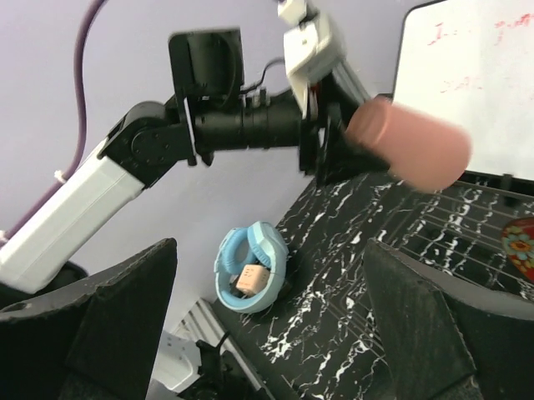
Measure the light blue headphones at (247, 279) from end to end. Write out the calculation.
Physical size ≈ 19.1 cm
Opposite edges: (244, 312), (255, 223)
Size in pixels = √((255 − 244)² + (312 − 223)²) = 90 px
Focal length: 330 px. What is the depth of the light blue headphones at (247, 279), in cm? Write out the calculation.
Distance from the camera = focal length × physical size ÷ size in pixels = 330 × 19.1 ÷ 90 = 70.0 cm
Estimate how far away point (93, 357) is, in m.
0.08
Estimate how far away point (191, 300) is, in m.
0.86
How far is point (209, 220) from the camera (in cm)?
82.6
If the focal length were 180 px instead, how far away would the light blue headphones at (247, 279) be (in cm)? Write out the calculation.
Distance from the camera = focal length × physical size ÷ size in pixels = 180 × 19.1 ÷ 90 = 38.2 cm
